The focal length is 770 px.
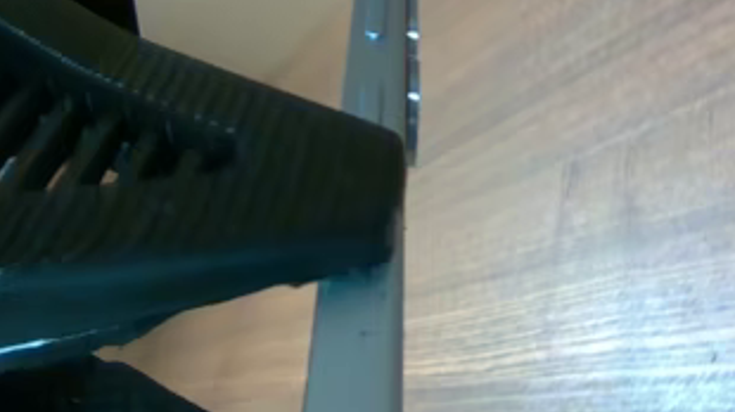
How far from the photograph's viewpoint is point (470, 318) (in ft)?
1.21

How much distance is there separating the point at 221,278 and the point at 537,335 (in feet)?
0.91

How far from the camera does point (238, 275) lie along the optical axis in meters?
0.06

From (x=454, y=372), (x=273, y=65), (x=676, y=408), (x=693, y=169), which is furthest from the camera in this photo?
(x=273, y=65)

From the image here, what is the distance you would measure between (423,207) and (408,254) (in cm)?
3.0

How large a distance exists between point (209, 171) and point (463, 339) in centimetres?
30.7

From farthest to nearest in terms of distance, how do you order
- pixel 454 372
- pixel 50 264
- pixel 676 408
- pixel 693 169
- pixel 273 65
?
pixel 273 65
pixel 454 372
pixel 693 169
pixel 676 408
pixel 50 264

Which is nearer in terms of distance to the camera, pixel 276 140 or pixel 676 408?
pixel 276 140

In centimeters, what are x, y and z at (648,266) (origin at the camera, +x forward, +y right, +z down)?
(28.7, 10.4, 2.2)

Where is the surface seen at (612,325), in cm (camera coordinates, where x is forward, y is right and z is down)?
(29.1, 9.2, 4.5)

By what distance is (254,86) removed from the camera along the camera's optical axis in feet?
0.24

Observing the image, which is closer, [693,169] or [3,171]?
[3,171]

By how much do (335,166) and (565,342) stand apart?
259mm

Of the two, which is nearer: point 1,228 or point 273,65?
point 1,228

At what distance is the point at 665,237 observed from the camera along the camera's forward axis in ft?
0.94

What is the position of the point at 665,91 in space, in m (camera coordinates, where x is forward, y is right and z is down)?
(0.318, 0.123, -0.048)

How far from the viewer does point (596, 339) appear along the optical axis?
29.5 cm

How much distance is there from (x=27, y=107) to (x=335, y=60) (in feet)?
2.06

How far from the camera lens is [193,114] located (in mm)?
70

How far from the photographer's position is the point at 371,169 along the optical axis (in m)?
0.07

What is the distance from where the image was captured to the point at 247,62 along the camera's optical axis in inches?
33.70

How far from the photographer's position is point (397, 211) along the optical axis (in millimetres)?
70

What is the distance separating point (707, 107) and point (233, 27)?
0.60 m
